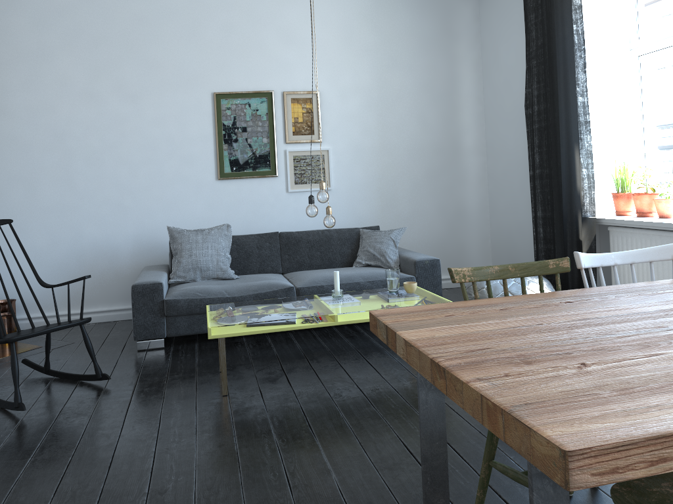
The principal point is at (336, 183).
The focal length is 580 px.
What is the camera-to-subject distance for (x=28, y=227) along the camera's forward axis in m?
5.01

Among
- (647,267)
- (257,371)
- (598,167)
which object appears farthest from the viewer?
(598,167)

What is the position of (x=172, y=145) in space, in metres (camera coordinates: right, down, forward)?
(-1.50, -0.35, 5.30)

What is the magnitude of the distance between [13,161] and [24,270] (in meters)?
0.95

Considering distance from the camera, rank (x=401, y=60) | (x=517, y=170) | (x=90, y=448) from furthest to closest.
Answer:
(x=401, y=60) > (x=517, y=170) > (x=90, y=448)

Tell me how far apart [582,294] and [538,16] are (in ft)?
11.3

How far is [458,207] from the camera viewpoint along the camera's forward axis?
234 inches

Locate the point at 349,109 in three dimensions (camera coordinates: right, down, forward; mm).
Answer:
(132, -720, 5687)

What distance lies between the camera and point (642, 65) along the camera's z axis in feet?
14.8

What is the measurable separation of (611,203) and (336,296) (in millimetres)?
2428

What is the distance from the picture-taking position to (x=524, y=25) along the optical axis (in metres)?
4.96

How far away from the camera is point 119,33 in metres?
5.20

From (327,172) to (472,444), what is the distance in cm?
347

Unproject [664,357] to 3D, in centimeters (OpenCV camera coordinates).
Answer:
(71, 38, 126)

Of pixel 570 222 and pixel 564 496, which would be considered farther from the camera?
pixel 570 222

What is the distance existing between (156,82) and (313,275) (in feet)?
7.50

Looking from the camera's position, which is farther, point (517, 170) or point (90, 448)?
point (517, 170)

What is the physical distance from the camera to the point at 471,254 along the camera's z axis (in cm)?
597

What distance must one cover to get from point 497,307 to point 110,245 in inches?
165

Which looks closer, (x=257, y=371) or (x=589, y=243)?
(x=257, y=371)

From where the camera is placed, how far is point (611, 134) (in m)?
4.58

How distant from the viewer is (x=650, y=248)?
2.19 m

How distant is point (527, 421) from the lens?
0.96 metres
